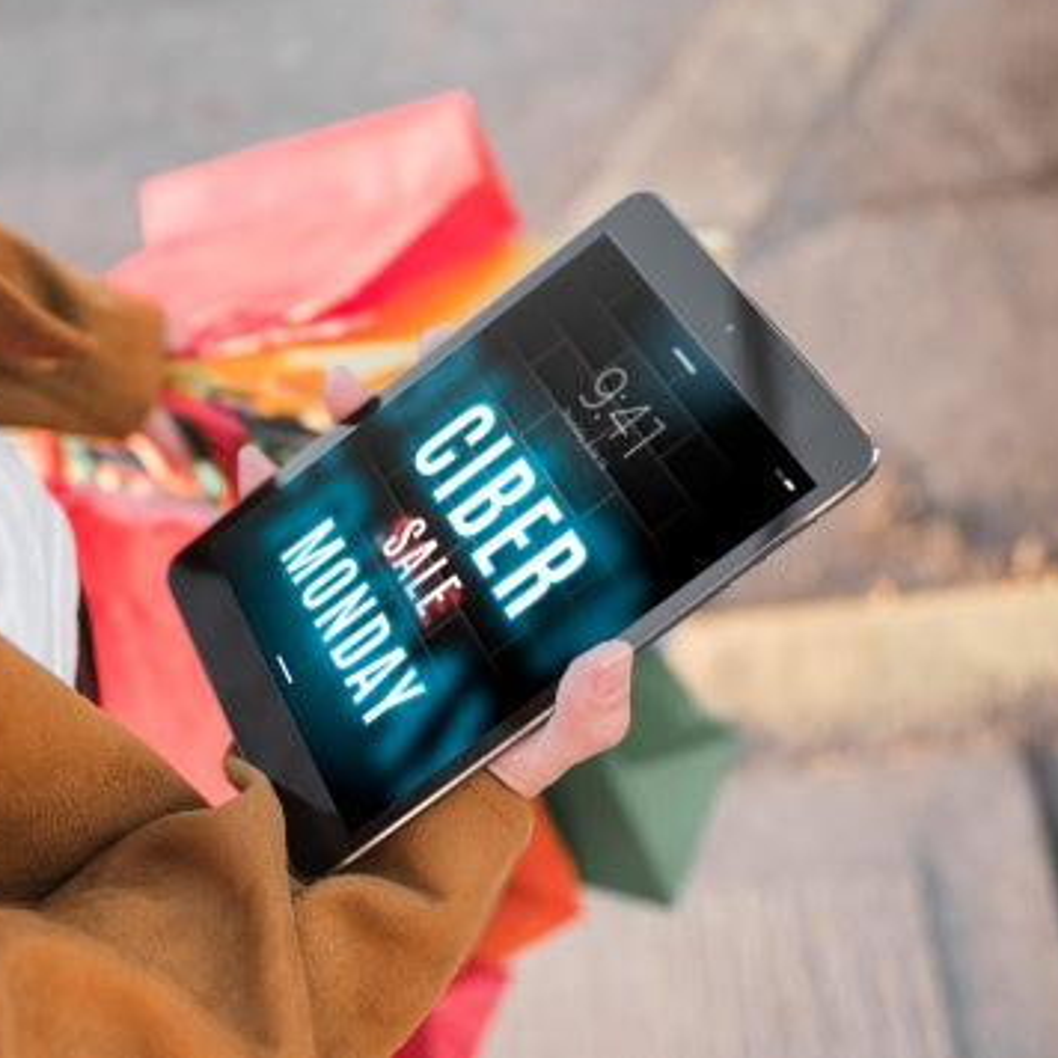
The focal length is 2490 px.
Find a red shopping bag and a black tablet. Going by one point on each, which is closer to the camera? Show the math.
Red shopping bag: pixel (319, 227), depth ≈ 93.0 cm
Black tablet: pixel (509, 527), depth ≈ 72.9 cm
Compare the depths: 72.9 < 93.0
Closer to the camera: black tablet
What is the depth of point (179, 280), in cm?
93.2
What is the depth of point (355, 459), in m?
0.762
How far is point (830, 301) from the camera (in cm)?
123.1
